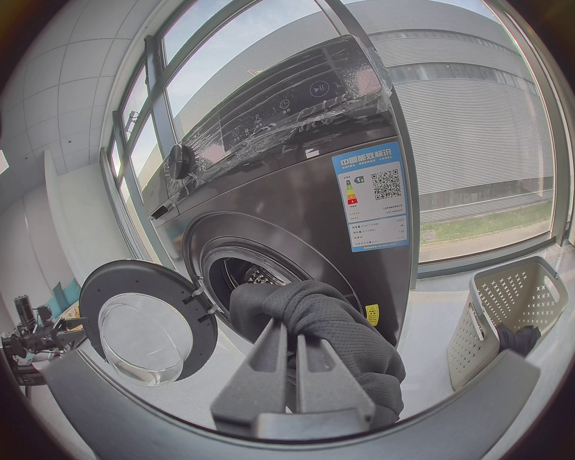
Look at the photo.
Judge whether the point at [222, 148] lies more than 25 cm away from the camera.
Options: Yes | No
No
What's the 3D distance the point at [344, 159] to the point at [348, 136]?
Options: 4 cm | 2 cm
2 cm
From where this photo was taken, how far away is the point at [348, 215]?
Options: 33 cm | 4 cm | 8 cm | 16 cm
16 cm
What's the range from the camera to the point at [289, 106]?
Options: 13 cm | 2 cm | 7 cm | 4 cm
13 cm
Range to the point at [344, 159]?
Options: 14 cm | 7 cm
14 cm
